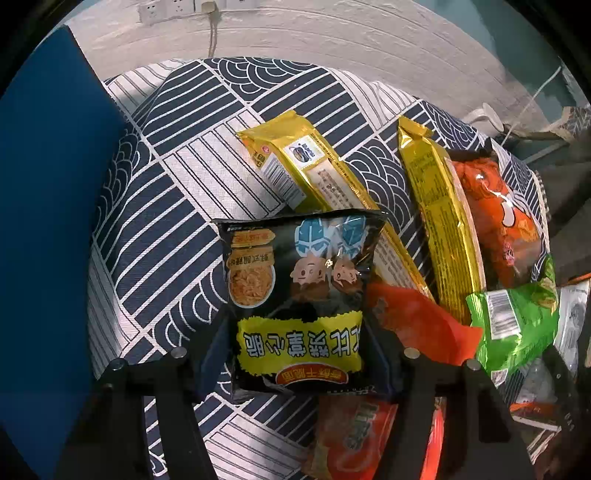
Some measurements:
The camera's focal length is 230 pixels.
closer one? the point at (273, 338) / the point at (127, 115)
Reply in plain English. Should be the point at (273, 338).
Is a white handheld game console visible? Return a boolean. False
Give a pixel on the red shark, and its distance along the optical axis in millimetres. I don't see the red shark anywhere in the frame.
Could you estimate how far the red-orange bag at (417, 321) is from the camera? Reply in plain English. About 97 millimetres from the camera.
